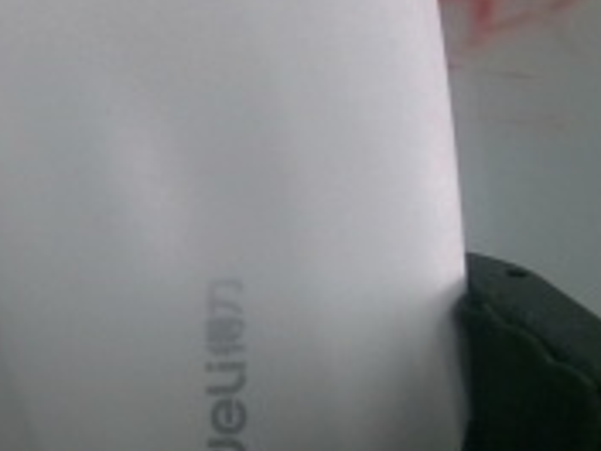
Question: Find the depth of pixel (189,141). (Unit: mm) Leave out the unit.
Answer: 80

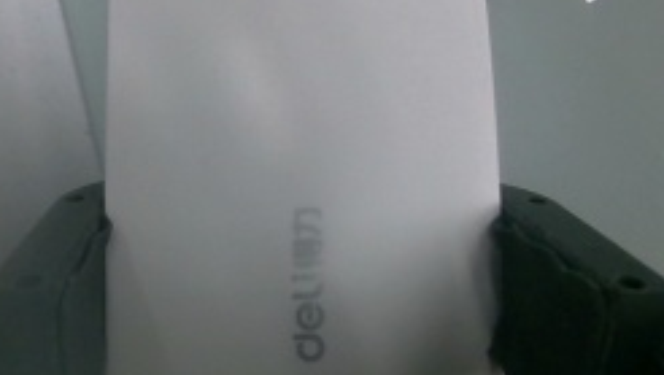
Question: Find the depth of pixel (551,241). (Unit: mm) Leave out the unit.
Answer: 77

